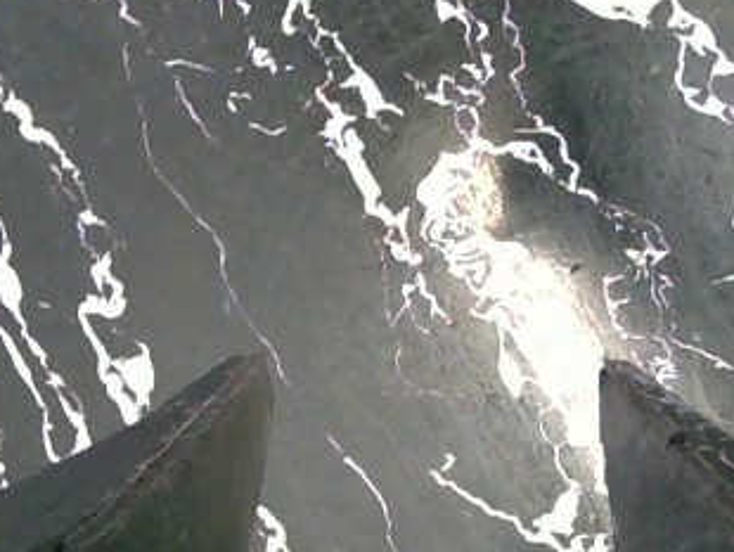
Let me know whether the glossy black marbled table at (486, 216) is farther from the camera than 30 inches.
no
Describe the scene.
Two dark gripper fingers reach in from the bottom corners over a dark grey, shiny surface. Jagged bright white streaks and patches run across the surface, with the largest bright area right of centre. No separate object is clearly visible between the fingers.
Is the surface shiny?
Yes, it shows bright, glaring reflections.
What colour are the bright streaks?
The bright streaks are white.
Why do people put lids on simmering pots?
A lid traps heat and steam, so food cooks faster and less liquid is lost.
Distance from pixel (235, 17) to the glossy black marbled table at (486, 216), in inches?
That's roughly 4.2 inches.
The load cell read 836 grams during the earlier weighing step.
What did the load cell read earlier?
It read 836 grams during the weighing step.
